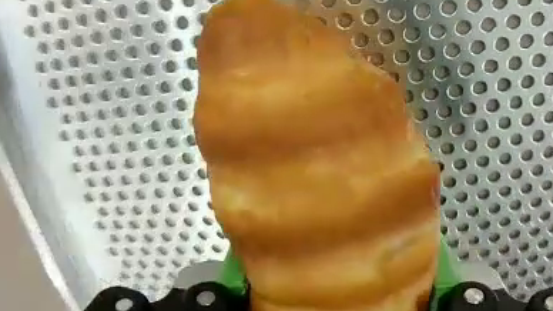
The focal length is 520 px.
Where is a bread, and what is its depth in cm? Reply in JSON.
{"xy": [324, 173], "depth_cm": 9.9}
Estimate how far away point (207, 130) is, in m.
0.103
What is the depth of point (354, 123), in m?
0.101
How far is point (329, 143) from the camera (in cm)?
10.0
